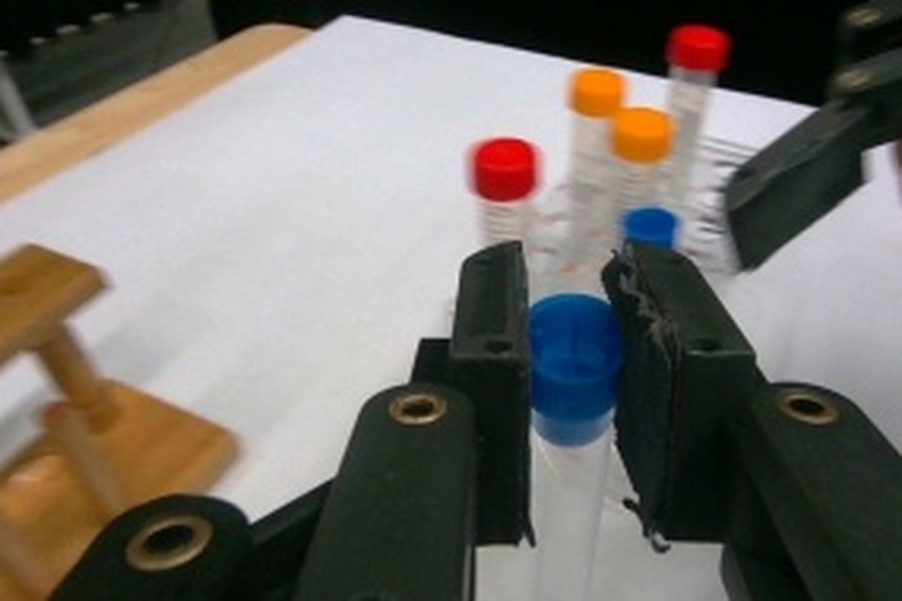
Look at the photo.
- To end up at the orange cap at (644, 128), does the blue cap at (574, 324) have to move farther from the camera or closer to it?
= farther
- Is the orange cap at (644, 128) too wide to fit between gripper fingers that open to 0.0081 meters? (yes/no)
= Yes.
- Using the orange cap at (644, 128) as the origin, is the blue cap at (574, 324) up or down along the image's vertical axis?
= down
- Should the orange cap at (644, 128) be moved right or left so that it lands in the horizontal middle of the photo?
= left
